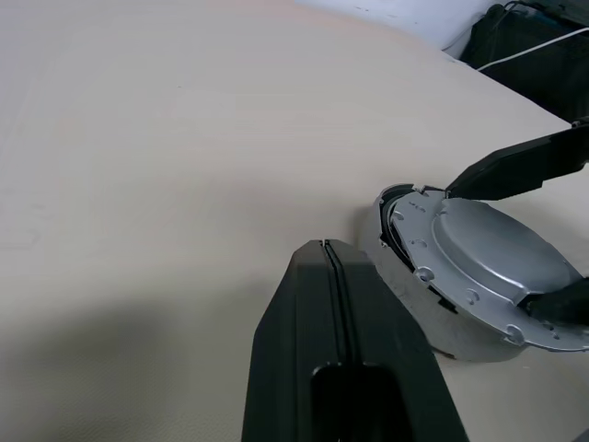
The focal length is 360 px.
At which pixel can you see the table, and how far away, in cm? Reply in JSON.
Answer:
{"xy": [110, 349], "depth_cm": 10.7}

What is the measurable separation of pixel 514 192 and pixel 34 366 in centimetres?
21.3

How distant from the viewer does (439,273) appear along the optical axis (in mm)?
142

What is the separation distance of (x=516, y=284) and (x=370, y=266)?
9.3 centimetres

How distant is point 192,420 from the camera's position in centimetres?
9.8

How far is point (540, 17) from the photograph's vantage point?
2.695 ft

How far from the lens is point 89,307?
0.376 ft

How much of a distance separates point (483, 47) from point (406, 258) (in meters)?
1.023

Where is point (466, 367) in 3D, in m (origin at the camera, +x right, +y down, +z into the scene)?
(0.071, 0.058, 0.149)

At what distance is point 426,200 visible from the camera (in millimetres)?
180

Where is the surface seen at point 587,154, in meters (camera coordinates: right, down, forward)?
(0.141, -0.035, 0.173)

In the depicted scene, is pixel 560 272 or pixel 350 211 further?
pixel 350 211

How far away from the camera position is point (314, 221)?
0.592 ft

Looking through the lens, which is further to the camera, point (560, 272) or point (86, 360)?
point (560, 272)

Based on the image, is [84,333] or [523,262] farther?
[523,262]

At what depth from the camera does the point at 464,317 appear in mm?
134

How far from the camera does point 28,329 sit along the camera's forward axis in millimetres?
105

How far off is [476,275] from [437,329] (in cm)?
2.6
